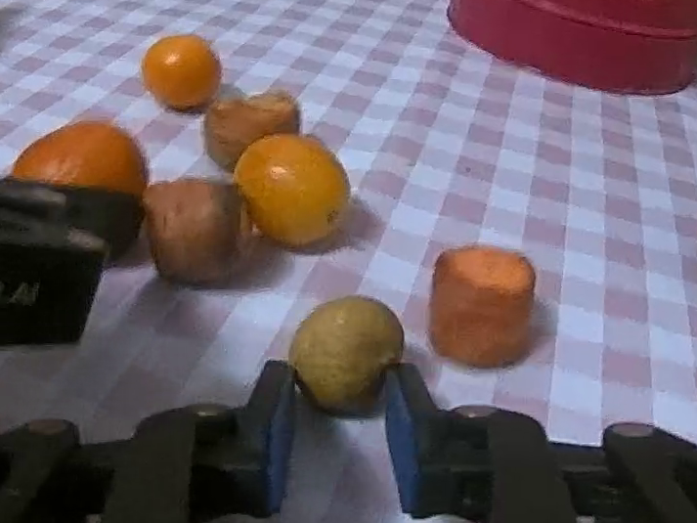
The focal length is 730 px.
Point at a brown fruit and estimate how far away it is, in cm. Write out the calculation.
Position in the image: (236, 123)
Opposite edges: (205, 147), (292, 96)
Size in the image = √((292 - 205)² + (147 - 96)²) = 101 px
Real size ≈ 3.6 cm
Distance from the camera = focal length × real size / size in the image = 730 × 3.6 / 101 = 26.0 cm
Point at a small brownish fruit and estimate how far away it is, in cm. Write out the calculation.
Position in the image: (349, 339)
Opposite edges: (316, 407), (372, 298)
Size in the image = √((372 - 316)² + (407 - 298)²) = 123 px
Real size ≈ 2.6 cm
Distance from the camera = focal length × real size / size in the image = 730 × 2.6 / 123 = 15.4 cm
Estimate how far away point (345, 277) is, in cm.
21.6
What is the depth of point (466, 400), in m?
0.180
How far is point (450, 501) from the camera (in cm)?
9.9
